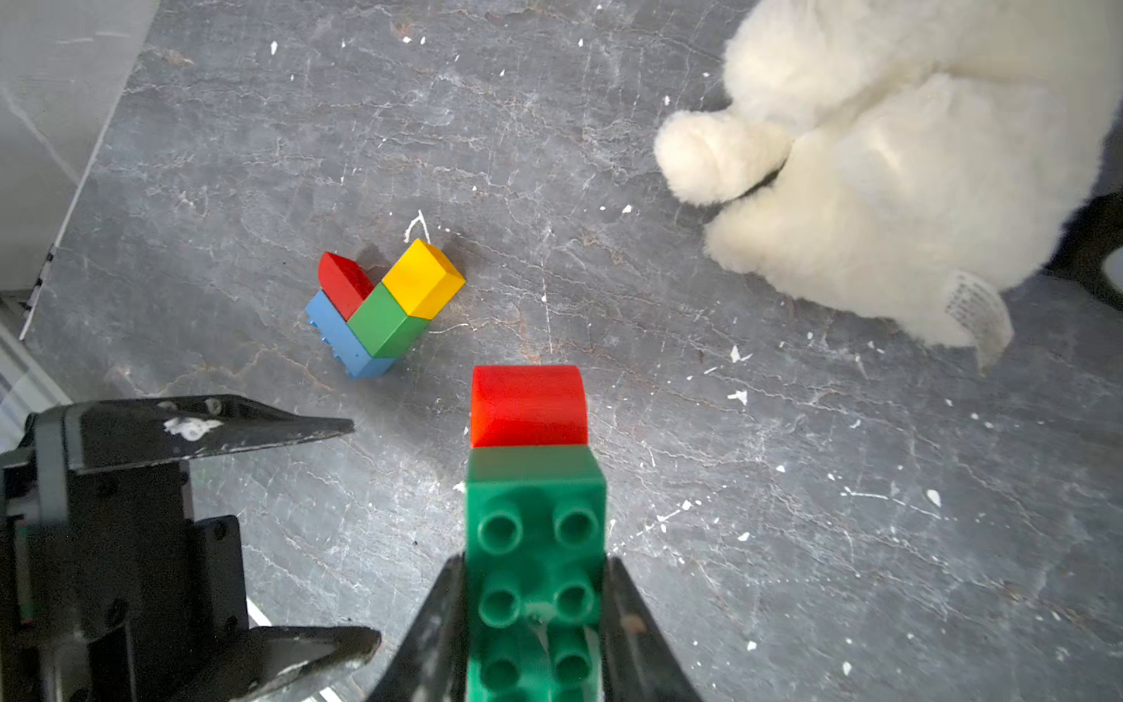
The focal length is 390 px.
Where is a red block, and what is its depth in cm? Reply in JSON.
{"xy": [345, 281], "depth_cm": 27.6}
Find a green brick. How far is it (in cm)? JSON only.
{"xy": [380, 323], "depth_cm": 26.8}
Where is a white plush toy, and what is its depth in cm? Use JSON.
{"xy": [926, 115], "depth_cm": 12.2}
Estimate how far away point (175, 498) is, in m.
0.173
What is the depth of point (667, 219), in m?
0.253
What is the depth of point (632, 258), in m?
0.258
